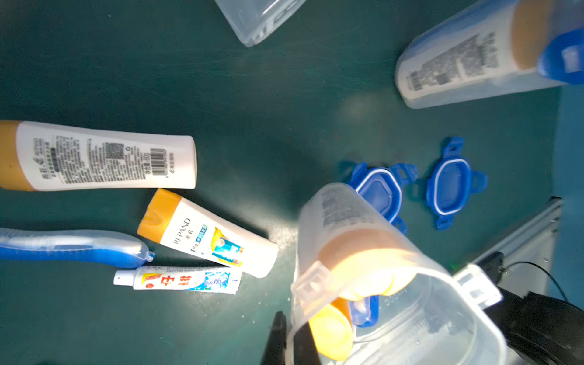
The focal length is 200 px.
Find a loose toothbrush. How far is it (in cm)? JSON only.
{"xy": [72, 248], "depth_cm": 15.3}
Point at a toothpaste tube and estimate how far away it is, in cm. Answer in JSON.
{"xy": [180, 279], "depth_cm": 18.6}
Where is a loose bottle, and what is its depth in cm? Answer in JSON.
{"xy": [208, 233], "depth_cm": 17.7}
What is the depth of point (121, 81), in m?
0.154
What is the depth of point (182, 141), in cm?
15.5
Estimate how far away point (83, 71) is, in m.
0.146
